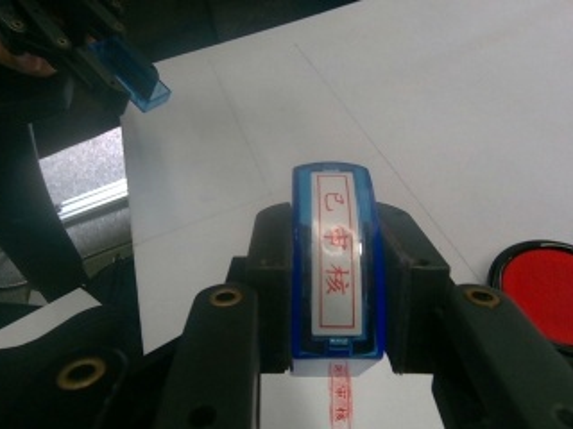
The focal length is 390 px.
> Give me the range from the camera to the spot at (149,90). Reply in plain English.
Roughly 25.1 cm.
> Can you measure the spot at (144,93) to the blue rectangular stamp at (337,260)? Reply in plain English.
I'd say 21.4 cm.
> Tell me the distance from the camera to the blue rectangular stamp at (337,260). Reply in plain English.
Looks like 8.6 cm.
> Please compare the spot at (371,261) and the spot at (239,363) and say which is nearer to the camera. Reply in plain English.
the spot at (239,363)
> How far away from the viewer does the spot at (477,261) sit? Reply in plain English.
The depth is 23.3 cm.
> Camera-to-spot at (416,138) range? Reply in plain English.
Close to 30.7 cm.
